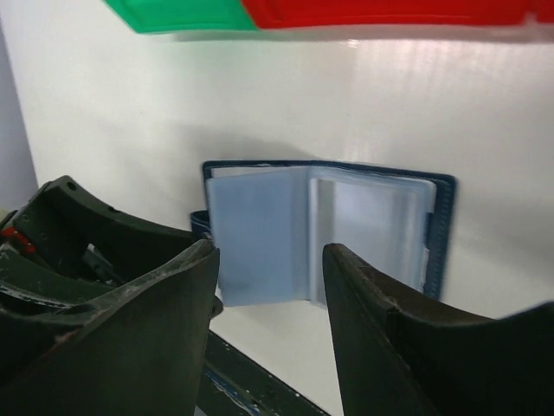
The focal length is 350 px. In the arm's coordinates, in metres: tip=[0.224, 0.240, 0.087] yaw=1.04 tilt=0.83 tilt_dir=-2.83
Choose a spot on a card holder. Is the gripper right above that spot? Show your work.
Card holder: at (275, 210)
Where the gripper would land: (356, 203)
Gap right in the picture ≈ -0.044 m
Gap up in the picture ≈ -0.008 m
Picture right, in the arm's axes = (cos(yaw), sin(yaw)) = (cos(1.04), sin(1.04)) = (0.506, 0.862)
Picture up, in the arm's axes = (-sin(yaw), cos(yaw)) = (-0.862, 0.506)
Move = gap right × picture right + gap up × picture up = -0.044 × (0.506, 0.862) + (-0.008) × (-0.862, 0.506) = (-0.015, -0.042) m
Goal = tip + move = (0.224, 0.240) + (-0.015, -0.042) = (0.209, 0.198) m
Length of the move = √((-0.015)² + (-0.042)²) = 0.045 m
Lined up (within 0.02 m)? 0.045 ≥ 0.02, so no
